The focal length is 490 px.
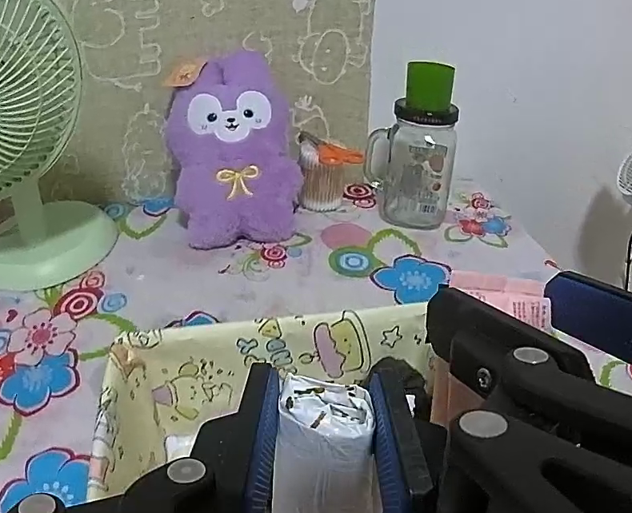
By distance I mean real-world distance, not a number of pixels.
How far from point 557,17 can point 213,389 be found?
68.0cm

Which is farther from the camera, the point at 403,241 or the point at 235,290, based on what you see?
the point at 403,241

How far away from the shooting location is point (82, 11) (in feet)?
1.577

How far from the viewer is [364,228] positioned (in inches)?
22.15

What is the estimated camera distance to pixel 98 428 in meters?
0.203

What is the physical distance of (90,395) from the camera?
341 millimetres

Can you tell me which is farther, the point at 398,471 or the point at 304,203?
the point at 304,203

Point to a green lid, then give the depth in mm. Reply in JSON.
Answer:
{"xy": [430, 86], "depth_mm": 487}

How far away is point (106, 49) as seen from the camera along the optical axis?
1.685ft

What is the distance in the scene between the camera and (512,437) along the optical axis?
0.062 metres

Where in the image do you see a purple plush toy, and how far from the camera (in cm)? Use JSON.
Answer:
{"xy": [235, 157], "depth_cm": 49.8}

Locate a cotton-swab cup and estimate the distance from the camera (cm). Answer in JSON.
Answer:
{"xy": [327, 177], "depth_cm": 57.5}

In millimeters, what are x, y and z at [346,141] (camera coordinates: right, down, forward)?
(40, -154, 647)

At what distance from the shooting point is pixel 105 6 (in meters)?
0.486

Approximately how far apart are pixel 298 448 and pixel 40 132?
37.9cm

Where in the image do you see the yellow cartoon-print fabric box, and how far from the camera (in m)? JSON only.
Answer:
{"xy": [187, 381], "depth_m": 0.278}

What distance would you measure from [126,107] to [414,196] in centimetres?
36.4

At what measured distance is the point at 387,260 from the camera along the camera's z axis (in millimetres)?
509

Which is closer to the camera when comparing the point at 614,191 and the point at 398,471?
the point at 398,471

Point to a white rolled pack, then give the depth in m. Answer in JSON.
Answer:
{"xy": [323, 481], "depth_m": 0.096}

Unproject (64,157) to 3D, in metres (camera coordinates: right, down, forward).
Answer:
(-0.326, -0.127, 0.570)

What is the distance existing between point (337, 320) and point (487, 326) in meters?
0.174
